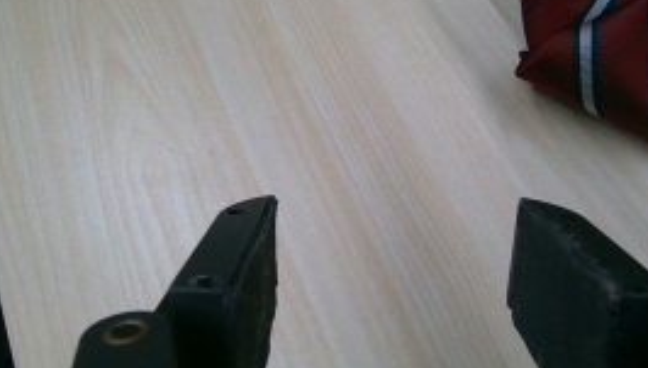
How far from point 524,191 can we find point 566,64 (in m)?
0.043

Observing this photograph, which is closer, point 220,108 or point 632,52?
point 632,52

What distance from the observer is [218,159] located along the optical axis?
203 millimetres

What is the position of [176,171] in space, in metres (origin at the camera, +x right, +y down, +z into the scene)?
(-0.056, -0.005, 0.204)

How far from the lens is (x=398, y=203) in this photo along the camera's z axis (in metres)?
0.185

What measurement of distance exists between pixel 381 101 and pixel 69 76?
0.133 metres

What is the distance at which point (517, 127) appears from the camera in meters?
0.186

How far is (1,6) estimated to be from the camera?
246 mm

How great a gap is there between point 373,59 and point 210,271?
0.145 metres

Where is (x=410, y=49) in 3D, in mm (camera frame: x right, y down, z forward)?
(33, -51, 203)

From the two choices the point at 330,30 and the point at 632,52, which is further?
the point at 330,30

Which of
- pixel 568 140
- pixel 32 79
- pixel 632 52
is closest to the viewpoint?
pixel 632 52

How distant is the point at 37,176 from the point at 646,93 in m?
0.223

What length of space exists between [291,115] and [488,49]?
0.078 meters

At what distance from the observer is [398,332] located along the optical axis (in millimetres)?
172

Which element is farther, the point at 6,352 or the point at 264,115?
the point at 6,352

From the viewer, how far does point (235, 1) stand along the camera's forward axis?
22.4 cm

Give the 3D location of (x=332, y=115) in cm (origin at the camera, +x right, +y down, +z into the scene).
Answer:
(0.3, -2.6, 20.0)

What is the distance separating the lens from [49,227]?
206mm

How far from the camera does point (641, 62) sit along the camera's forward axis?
15.9cm

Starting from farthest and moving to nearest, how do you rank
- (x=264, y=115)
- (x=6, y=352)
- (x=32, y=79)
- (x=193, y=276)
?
(x=6, y=352), (x=32, y=79), (x=264, y=115), (x=193, y=276)

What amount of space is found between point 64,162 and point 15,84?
4.7cm

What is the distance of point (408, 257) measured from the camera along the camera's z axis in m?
0.179
